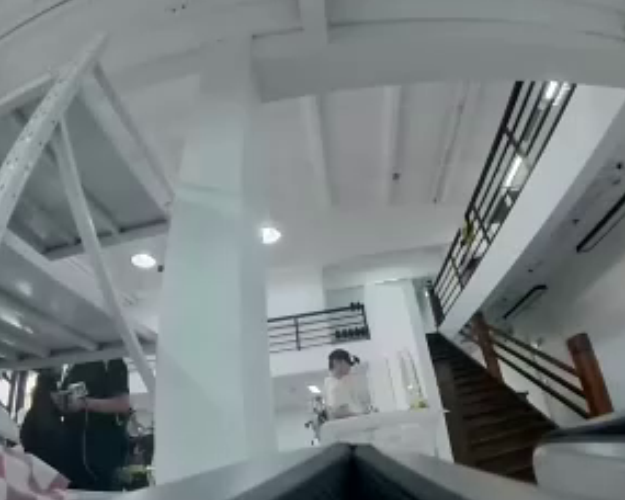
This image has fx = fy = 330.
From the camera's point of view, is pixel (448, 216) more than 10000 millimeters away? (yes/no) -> No
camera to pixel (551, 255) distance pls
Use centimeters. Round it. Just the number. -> 370
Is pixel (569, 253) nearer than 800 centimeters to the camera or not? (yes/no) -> Yes
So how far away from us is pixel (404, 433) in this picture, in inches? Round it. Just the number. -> 37
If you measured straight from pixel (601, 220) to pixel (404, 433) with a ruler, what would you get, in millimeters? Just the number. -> 3558
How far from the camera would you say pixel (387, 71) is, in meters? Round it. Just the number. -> 1.55
